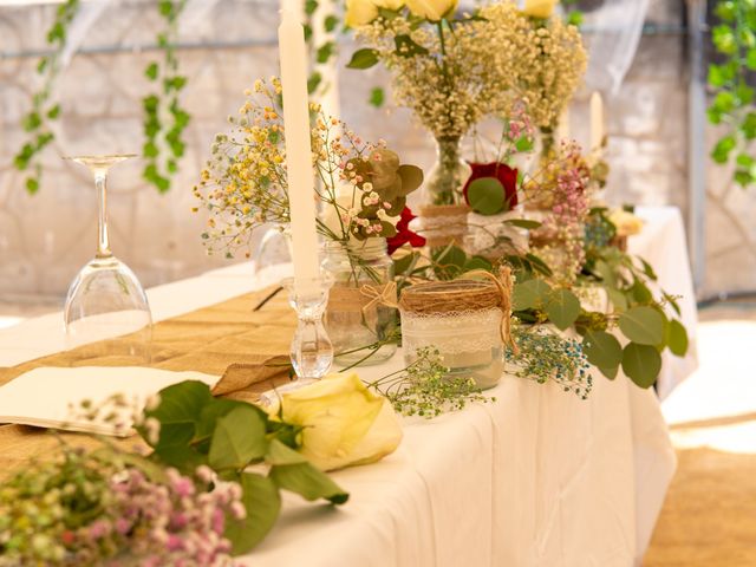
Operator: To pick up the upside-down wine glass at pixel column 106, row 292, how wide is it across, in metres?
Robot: Probably around 0.08 metres.
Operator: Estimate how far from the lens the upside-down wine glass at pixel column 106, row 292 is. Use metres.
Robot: The depth is 1.62 metres.
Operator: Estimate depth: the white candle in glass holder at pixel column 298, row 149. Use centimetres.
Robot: 144 centimetres or so.
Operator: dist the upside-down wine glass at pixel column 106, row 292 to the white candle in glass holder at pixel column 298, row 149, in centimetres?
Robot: That's roughly 30 centimetres.
